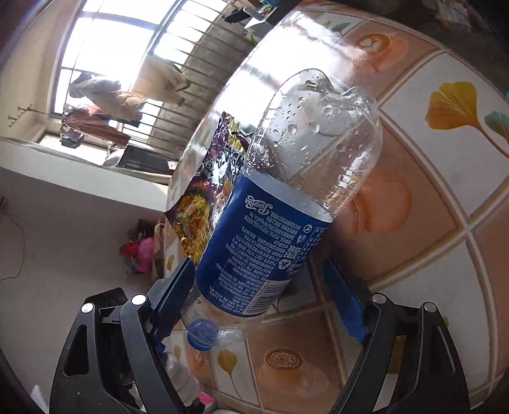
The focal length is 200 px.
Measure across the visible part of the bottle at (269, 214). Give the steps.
True span ≈ 5.0 cm
Opposite edges: (230, 195), (319, 238)
Span in the image = √((319 - 230)² + (238 - 195)²) = 99 px
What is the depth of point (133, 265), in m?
1.312
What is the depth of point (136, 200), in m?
1.280
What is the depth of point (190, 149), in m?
0.478
